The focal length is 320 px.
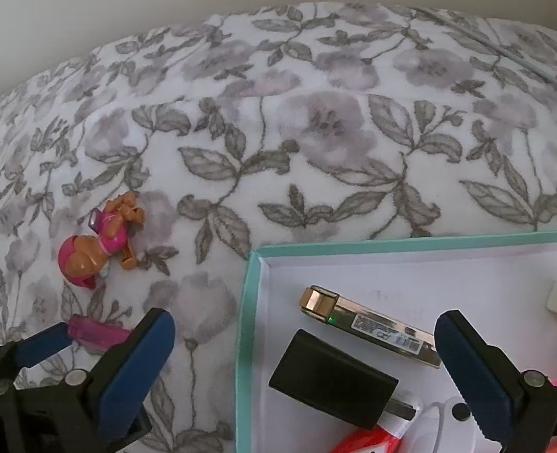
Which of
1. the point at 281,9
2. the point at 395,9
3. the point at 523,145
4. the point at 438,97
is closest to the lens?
the point at 523,145

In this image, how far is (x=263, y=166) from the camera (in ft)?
0.728

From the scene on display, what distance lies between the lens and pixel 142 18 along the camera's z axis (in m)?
0.363

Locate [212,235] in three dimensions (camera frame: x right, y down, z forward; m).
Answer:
(-0.045, 0.006, 0.209)

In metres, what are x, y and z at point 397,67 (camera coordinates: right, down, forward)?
(0.104, -0.141, 0.239)

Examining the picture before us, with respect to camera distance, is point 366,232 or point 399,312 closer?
point 399,312

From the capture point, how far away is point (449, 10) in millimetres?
266

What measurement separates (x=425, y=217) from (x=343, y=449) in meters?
0.147

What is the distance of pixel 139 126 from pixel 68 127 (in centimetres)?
14.0

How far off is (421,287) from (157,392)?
179 mm

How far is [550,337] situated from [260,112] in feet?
0.862

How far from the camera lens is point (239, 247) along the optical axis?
202 millimetres

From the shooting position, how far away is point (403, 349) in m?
0.139

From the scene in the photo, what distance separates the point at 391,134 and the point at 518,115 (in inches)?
4.95

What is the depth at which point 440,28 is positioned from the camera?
254mm

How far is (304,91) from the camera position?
0.775 feet

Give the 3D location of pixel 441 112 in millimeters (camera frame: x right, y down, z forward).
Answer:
(121, -86, 202)

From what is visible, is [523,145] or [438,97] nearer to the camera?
[523,145]

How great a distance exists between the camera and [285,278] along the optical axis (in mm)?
185

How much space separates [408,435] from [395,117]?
20.8 cm

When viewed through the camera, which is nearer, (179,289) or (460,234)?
(460,234)

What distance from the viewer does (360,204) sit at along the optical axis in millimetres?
198

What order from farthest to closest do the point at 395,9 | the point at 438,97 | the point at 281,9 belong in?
1. the point at 281,9
2. the point at 395,9
3. the point at 438,97
